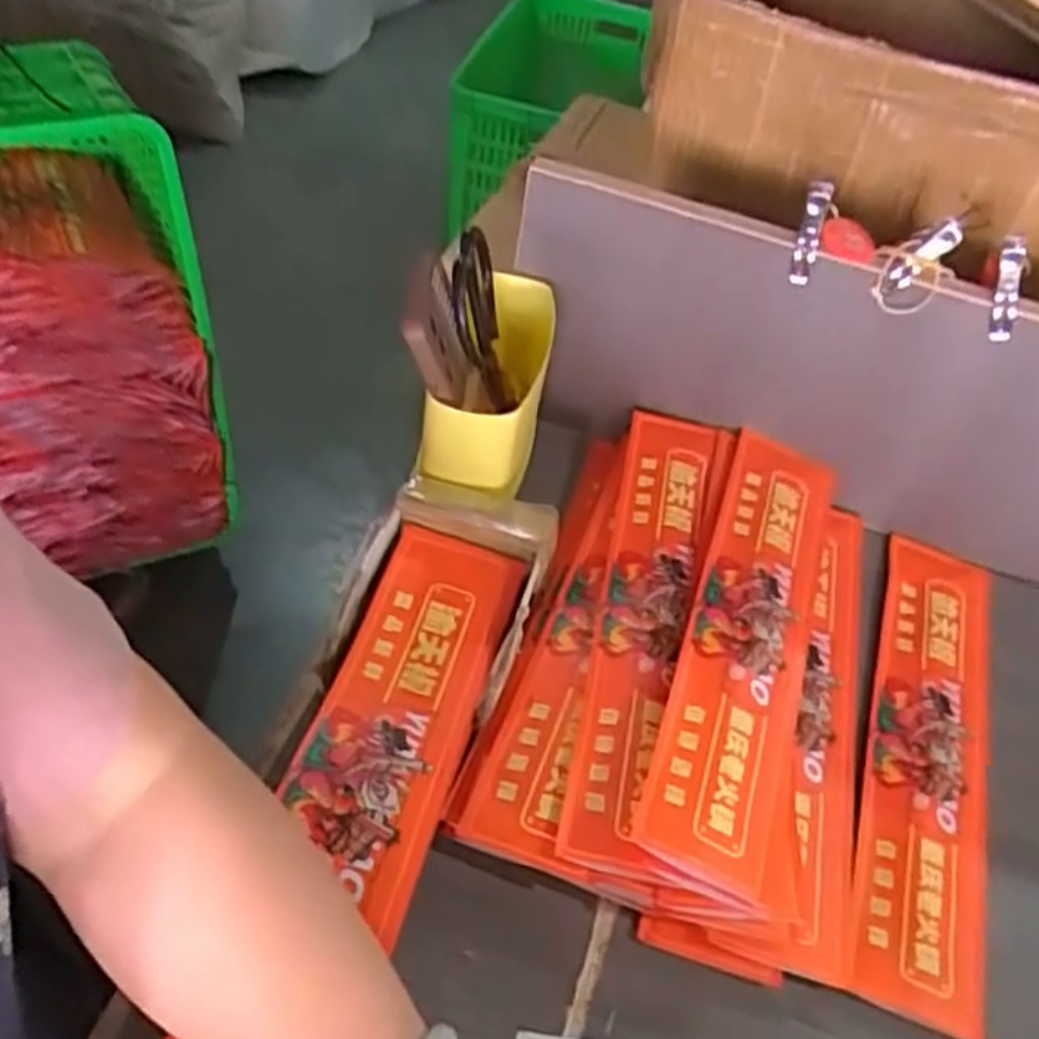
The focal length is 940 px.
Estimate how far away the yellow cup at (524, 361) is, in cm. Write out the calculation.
Edge pixels: (508, 272), (466, 488)
Actual span ≈ 14.8 cm
Apparent span = √((508 − 466)² + (488 − 272)²) = 220 px
Distance = focal length × actual span ÷ apparent span = 940 × 14.8 ÷ 220 = 63.2 cm
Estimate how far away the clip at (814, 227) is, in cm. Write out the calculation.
Edge pixels: (827, 181), (800, 286)
Actual span ≈ 6.7 cm
Apparent span = √((827 − 800)² + (286 − 181)²) = 108 px
Distance = focal length × actual span ÷ apparent span = 940 × 6.7 ÷ 108 = 58.3 cm
